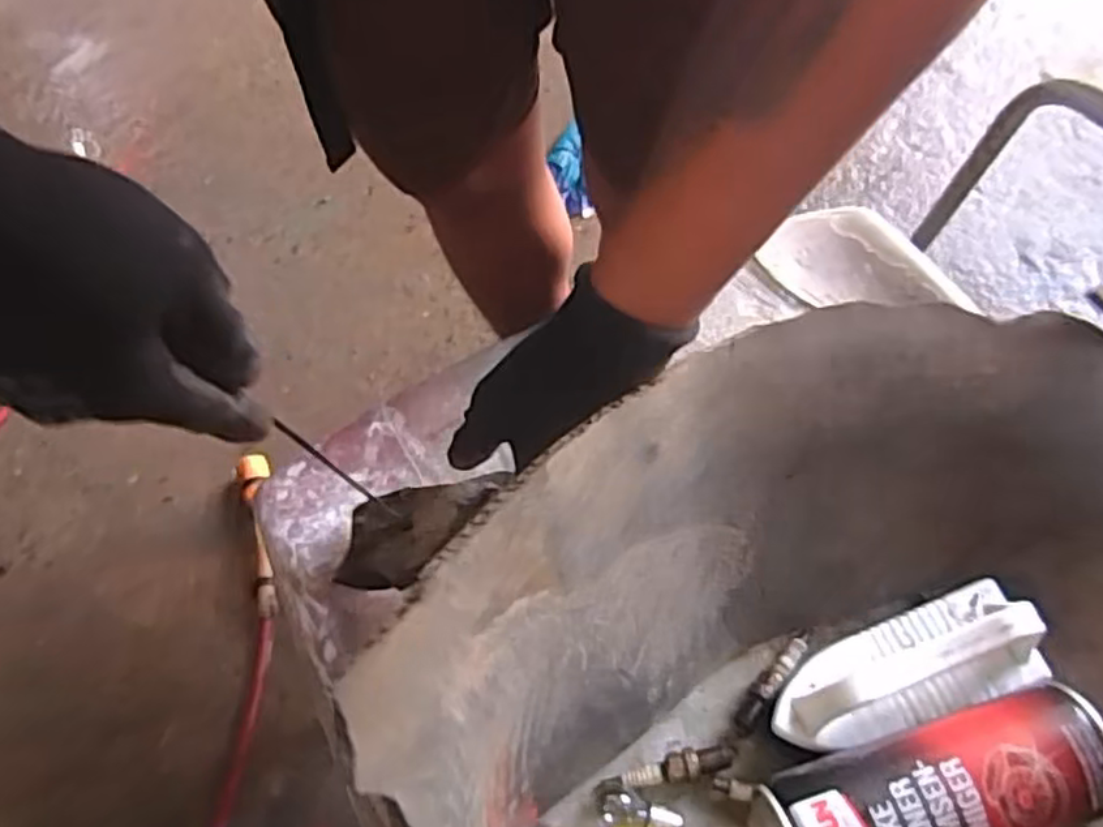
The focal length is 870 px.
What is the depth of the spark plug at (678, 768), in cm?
46.4
